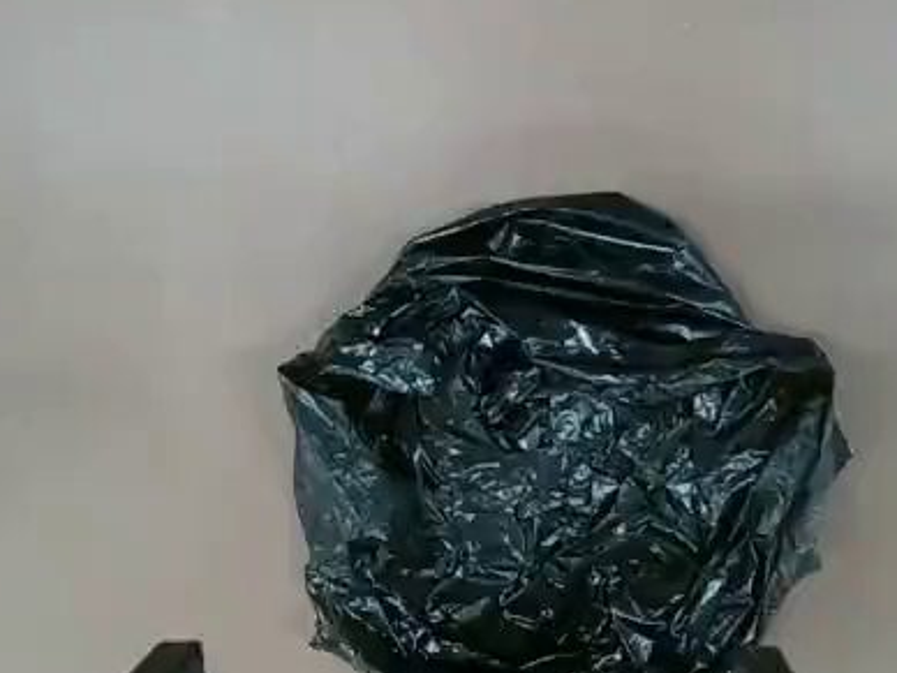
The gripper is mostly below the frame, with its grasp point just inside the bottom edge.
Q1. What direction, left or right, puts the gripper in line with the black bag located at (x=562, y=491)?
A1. Right.

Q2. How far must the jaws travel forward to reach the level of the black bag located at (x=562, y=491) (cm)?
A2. 41 cm.

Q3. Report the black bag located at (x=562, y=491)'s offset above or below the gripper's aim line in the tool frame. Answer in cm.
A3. Down 8 cm.

